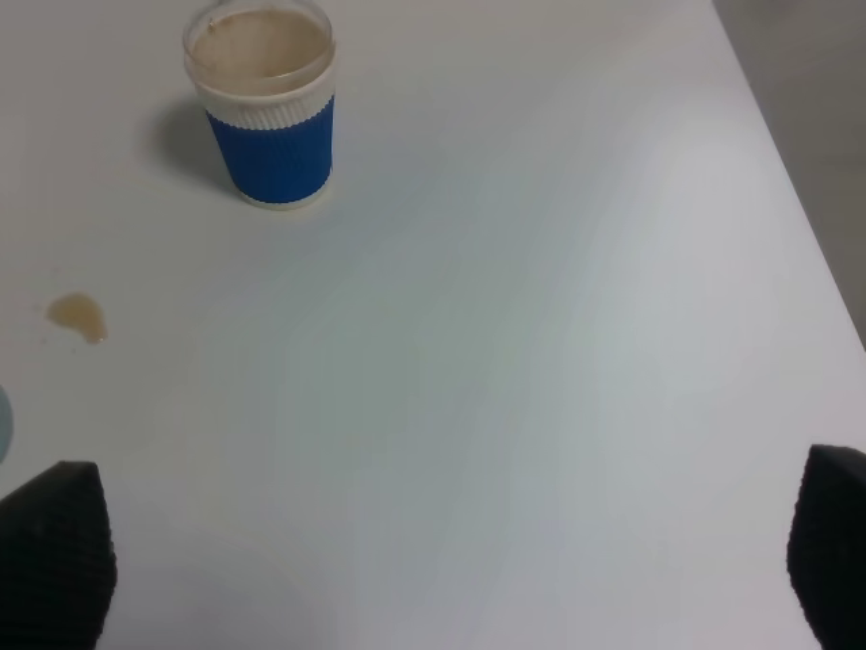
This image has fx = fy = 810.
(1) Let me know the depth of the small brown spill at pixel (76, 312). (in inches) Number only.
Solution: 16.2
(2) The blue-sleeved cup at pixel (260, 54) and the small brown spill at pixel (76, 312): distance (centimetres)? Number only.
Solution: 16.5
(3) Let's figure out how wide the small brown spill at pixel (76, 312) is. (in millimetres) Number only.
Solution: 18
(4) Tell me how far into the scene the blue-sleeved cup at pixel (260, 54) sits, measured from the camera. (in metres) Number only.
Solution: 0.437
